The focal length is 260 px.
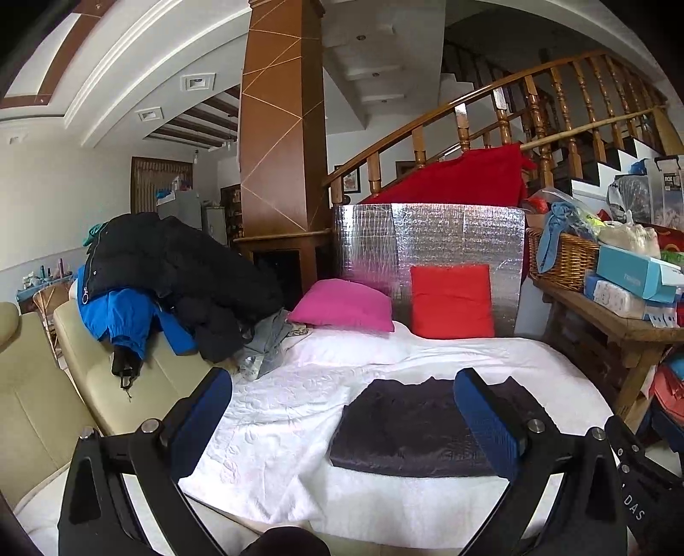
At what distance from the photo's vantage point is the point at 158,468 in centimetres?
4.8

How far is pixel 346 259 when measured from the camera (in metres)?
1.33

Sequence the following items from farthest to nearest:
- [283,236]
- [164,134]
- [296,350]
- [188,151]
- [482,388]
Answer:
[188,151]
[164,134]
[283,236]
[296,350]
[482,388]

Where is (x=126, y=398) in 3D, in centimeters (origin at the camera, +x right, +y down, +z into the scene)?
(-54.1, 26.5, 45.6)

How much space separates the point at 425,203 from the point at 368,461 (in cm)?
109.9

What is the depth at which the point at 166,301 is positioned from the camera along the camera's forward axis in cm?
63.9

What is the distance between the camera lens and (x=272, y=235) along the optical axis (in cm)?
115.8

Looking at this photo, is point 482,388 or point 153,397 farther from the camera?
point 153,397

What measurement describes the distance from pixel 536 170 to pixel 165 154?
493.2 centimetres

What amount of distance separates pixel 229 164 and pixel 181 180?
127.0cm

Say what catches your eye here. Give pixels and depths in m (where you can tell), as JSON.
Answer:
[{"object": "cream sofa", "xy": [47, 385]}, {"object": "white bedspread", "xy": [291, 411], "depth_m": 0.631}, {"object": "red pillow", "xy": [451, 300], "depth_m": 1.098}, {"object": "pink pillow", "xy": [342, 306], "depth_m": 0.939}, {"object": "silver foil panel", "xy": [428, 244], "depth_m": 1.205}, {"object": "dark folded garment", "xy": [411, 428], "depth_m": 0.468}]

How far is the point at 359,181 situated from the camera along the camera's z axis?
4.23m

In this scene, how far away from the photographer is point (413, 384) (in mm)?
671

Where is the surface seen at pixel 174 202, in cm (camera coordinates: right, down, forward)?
(-256.6, -140.1, 329.1)

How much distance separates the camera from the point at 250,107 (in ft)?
3.39

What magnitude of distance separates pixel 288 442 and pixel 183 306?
0.47m

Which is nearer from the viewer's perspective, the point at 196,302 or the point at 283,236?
the point at 196,302

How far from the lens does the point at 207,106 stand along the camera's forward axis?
2492mm
